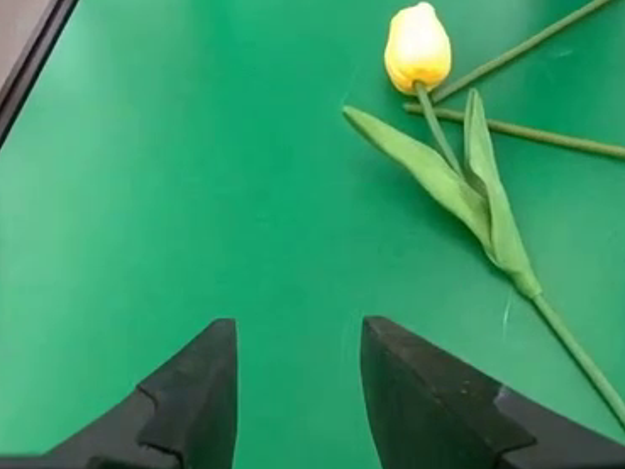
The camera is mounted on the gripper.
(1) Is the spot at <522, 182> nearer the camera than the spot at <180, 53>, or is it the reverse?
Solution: In this photo, of the spot at <522, 182> and the spot at <180, 53>, the one closer to the camera is the spot at <522, 182>.
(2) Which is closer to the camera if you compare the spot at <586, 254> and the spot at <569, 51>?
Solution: Between the spot at <569, 51> and the spot at <586, 254>, the nearer to the camera turns out to be the spot at <586, 254>.
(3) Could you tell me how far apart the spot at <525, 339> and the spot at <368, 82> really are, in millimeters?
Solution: The spot at <368, 82> lies at a distance from the spot at <525, 339> of about 159 millimetres.
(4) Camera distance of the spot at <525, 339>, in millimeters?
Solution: The spot at <525, 339> has a depth from the camera of 241 millimetres.
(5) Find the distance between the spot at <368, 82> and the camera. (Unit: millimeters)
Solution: Measured from the camera, the spot at <368, 82> is 315 millimetres away.
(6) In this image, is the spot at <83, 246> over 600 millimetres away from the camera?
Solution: no
